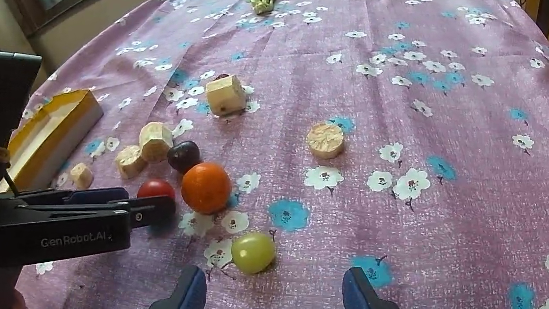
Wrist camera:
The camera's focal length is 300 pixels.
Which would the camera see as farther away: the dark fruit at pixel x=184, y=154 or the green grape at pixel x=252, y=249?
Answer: The more distant is the dark fruit.
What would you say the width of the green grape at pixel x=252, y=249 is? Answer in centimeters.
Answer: About 2.7 cm across.
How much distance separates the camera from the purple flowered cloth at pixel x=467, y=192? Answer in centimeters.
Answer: The purple flowered cloth at pixel x=467, y=192 sits about 17.7 cm away.
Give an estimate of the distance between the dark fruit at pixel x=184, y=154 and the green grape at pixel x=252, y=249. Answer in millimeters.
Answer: About 110 mm.
